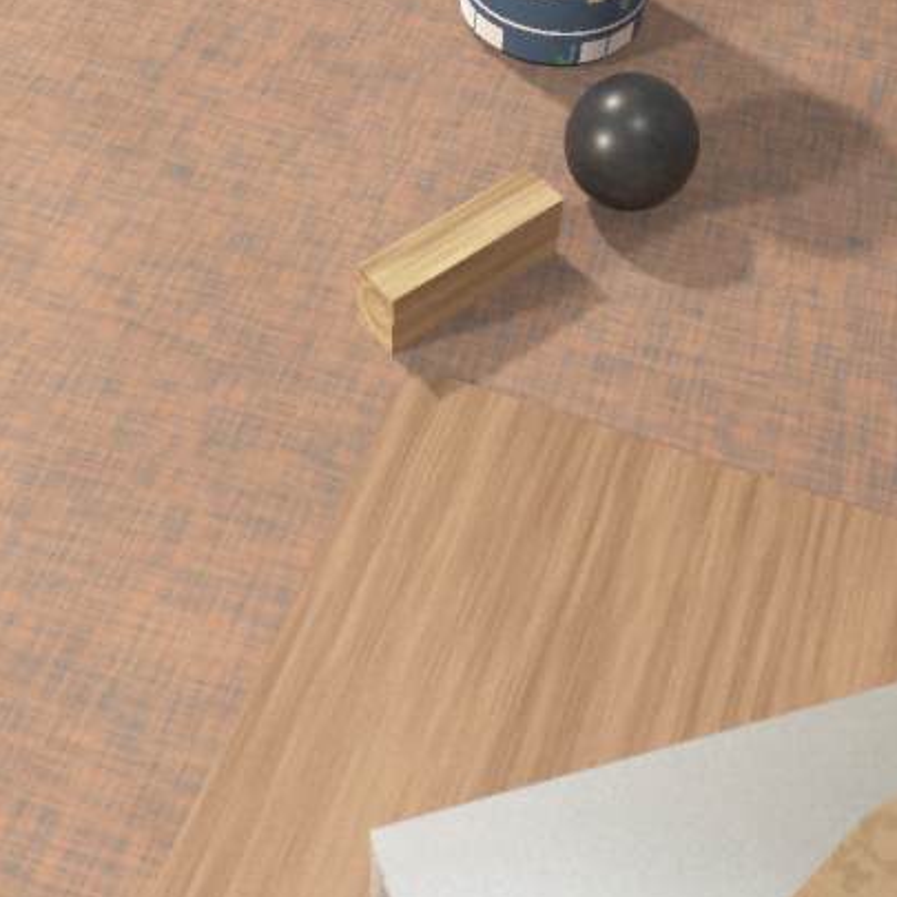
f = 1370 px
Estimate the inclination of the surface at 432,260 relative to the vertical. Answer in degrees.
89 degrees

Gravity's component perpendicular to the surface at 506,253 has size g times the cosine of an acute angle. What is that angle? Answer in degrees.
90 degrees

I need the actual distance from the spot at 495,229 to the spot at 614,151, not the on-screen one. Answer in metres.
0.04 metres

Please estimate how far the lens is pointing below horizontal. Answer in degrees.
56 degrees

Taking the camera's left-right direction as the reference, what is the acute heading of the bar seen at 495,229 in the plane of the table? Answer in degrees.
40 degrees

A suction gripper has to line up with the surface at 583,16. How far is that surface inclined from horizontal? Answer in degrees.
90 degrees

